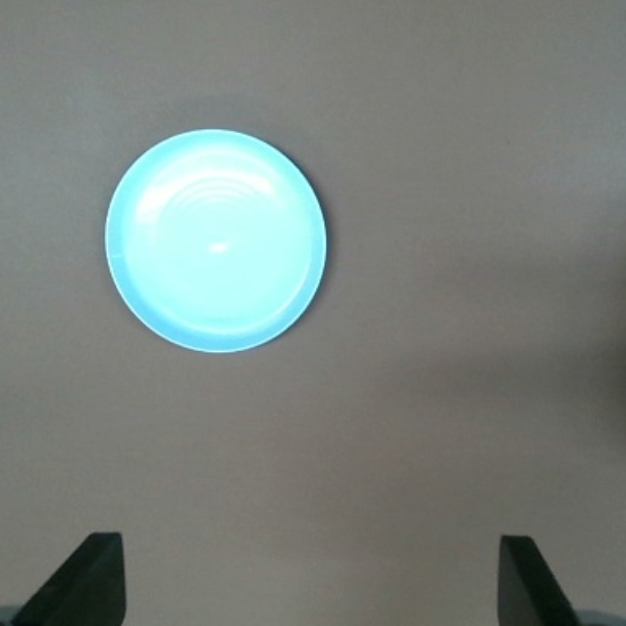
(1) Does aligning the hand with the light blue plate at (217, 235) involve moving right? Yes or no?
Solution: No
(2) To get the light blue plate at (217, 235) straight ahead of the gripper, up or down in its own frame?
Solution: Up
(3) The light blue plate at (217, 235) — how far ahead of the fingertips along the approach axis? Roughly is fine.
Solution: Around 39 centimetres
